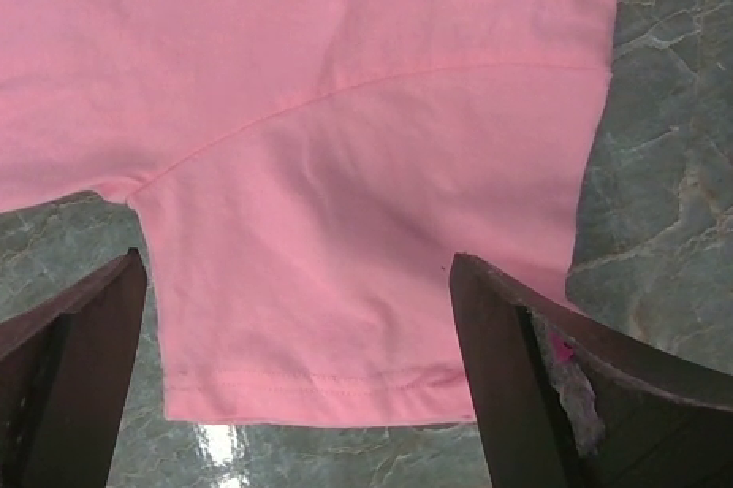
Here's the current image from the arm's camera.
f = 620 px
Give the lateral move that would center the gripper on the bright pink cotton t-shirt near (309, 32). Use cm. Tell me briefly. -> Approximately 0.5 centimeters to the right.
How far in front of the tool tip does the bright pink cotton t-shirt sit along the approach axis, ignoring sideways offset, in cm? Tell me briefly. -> Roughly 14.4 centimeters ahead of the tips.
